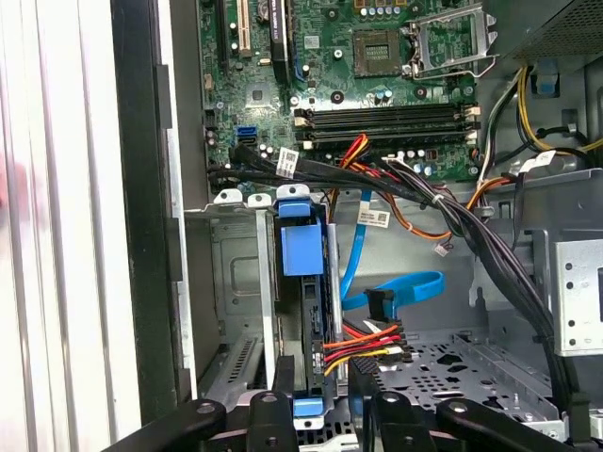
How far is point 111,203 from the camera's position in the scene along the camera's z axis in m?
0.35

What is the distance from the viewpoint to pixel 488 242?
0.803ft

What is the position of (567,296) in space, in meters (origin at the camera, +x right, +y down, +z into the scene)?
(0.140, 0.035, 0.193)

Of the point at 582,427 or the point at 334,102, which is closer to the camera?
the point at 582,427

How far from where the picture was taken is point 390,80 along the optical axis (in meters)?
0.33

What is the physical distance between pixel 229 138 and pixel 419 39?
0.19 metres

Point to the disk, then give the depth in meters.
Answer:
[302,250], 0.197 meters

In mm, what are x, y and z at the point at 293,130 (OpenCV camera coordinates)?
(-5, -89, 334)

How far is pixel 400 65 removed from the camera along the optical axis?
333mm

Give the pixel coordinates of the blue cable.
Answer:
(401, 290)

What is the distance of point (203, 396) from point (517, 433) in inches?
7.05

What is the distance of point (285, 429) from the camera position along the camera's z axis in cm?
9.3

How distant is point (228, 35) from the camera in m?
0.33

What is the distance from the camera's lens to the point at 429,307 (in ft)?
1.16

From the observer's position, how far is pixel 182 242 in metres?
0.19

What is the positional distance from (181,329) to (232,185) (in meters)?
0.17

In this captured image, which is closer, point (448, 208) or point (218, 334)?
point (448, 208)

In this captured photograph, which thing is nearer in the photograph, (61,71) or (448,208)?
(448,208)

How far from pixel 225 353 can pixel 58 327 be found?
168mm
